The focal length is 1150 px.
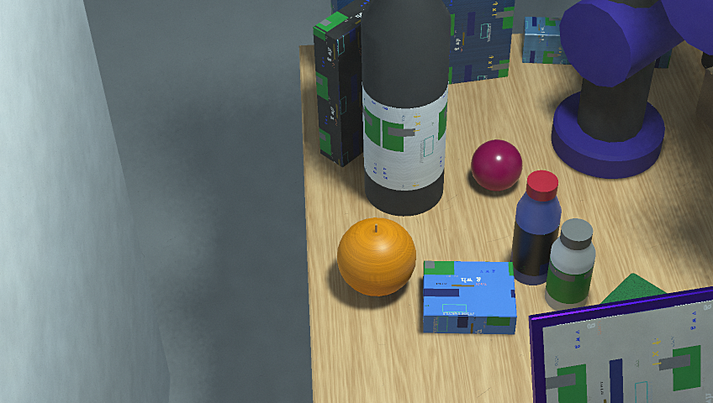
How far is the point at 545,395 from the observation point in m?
0.935

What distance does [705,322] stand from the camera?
36.84 inches

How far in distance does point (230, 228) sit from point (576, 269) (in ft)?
3.941

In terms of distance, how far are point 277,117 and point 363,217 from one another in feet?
3.998

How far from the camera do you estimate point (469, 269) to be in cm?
116.0

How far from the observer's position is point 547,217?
111.5 cm

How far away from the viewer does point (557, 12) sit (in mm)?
2685

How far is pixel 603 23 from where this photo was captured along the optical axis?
1.159 meters

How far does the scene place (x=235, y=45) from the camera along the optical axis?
262.2 cm

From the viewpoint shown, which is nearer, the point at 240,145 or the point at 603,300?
the point at 603,300

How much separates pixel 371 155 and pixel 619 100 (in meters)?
0.274

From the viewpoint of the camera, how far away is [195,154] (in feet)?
7.777

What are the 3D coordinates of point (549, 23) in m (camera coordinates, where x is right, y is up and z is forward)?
(0.238, 0.219, 1.417)

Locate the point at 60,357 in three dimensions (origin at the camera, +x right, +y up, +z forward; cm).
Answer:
(-30.7, -16.2, 119.2)

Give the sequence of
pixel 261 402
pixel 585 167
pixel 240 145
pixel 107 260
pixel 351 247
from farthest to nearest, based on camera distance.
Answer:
pixel 240 145 → pixel 261 402 → pixel 107 260 → pixel 585 167 → pixel 351 247

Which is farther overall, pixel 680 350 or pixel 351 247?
pixel 351 247

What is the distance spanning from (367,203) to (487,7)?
0.903 feet
